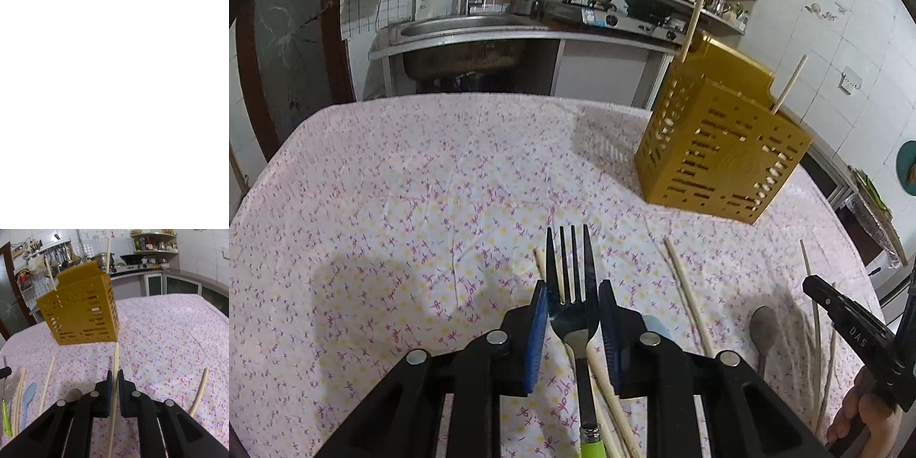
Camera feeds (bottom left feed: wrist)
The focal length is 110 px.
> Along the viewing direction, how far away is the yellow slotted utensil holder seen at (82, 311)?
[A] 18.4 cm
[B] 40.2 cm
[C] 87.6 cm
A
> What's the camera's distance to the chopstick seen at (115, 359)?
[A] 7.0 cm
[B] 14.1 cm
B
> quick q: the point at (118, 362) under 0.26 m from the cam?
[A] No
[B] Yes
B
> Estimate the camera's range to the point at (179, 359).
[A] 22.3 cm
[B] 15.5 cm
B
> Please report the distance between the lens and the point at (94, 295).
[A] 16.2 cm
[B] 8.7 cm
A
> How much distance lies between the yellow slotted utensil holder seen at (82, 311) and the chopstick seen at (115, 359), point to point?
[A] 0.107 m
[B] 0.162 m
A
